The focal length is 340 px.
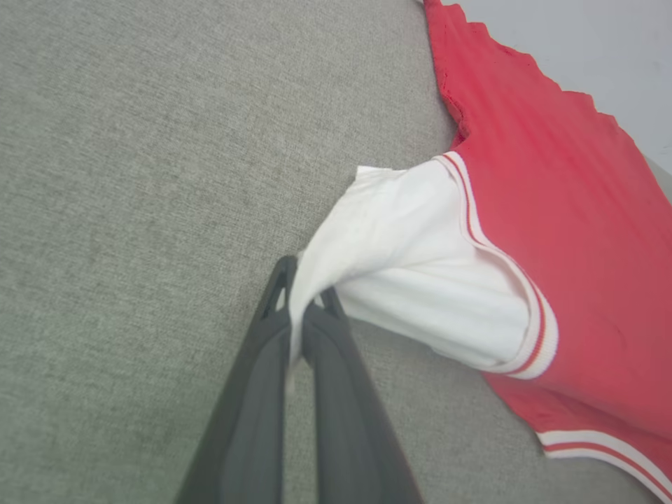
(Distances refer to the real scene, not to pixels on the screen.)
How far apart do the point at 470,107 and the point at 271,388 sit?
0.255 metres

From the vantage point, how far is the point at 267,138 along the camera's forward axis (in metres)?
0.168

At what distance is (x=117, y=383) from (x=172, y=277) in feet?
0.135

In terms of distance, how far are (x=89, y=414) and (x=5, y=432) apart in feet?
0.076

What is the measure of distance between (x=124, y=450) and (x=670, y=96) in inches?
37.37

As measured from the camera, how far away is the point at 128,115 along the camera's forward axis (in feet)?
0.460

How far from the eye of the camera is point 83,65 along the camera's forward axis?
13.9cm

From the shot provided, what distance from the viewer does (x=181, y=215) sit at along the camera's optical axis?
0.137 metres

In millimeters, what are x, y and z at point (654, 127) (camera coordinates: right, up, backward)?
(642, 252, -690)

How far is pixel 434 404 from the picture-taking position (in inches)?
6.42

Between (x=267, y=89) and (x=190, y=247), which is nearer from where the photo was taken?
(x=190, y=247)

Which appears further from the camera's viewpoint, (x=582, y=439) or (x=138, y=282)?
(x=582, y=439)

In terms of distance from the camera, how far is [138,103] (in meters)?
0.144

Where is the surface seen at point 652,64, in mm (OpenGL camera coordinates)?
(560, 331, -595)

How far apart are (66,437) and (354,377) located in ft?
0.331

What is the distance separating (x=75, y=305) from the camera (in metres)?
0.113

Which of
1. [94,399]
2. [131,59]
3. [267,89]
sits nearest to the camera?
[94,399]

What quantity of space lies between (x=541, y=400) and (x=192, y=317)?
189mm

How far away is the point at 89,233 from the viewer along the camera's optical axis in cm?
12.1

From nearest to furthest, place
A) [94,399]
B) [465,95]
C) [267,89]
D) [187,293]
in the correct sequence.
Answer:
[94,399] < [187,293] < [267,89] < [465,95]

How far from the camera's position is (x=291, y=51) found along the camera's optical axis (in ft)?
0.666

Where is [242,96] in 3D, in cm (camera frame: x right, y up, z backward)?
(-4.9, 8.1, -17.1)

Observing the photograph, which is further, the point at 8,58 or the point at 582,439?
the point at 582,439
